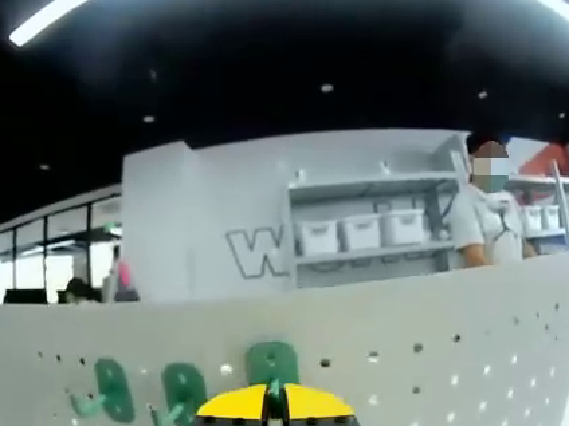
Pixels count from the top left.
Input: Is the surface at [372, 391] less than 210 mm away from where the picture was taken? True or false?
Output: True.
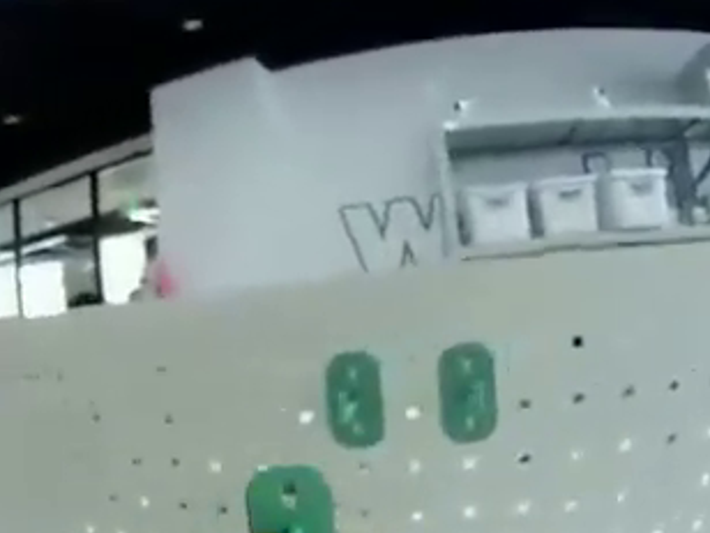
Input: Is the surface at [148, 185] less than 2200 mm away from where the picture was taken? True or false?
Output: False.
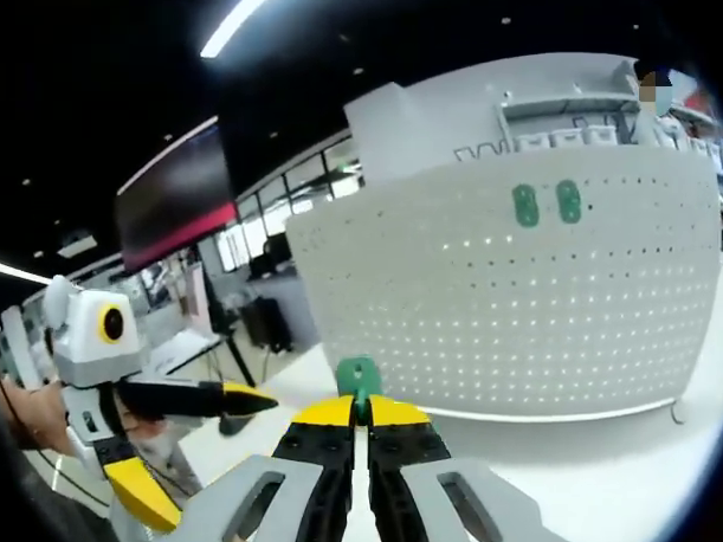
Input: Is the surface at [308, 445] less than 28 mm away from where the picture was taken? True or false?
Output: False.
